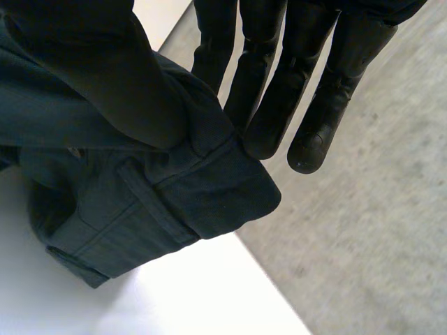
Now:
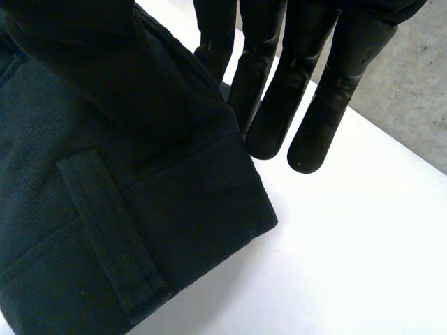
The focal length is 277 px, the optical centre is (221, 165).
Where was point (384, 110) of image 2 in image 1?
[262, 248]
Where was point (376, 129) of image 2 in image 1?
[252, 263]
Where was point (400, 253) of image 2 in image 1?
out of view
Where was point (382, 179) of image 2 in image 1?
[238, 314]
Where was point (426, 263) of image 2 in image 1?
out of view
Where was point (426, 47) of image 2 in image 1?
[292, 210]
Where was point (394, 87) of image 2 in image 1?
[270, 232]
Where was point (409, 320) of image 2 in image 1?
out of view
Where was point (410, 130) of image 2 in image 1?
[277, 270]
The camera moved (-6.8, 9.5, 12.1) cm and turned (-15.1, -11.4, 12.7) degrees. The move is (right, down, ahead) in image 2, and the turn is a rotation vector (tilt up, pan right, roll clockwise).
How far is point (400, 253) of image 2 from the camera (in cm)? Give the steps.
In image 1: out of view, so can't triangulate
Estimated depth ≈ 35.3 cm
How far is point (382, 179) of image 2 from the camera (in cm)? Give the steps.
In image 1: (238, 314)
Lens distortion: small
Corrected for the turn = (238, 314) rotated by (15.1, 11.4, -12.7) degrees = (314, 222)
Shift in x = 314 − 382 = -68 px
Pixels from centre = 314 − 221 = 93 px
Depth = (focal length × move right − pixels from centre × move ahead) ÷ shift = (277 × (-6.8) − 93 × 12.1) ÷ (-68) = (-1883.6 − 1125.3) ÷ (-68) = -3008.9 ÷ (-68) = 44.2 cm
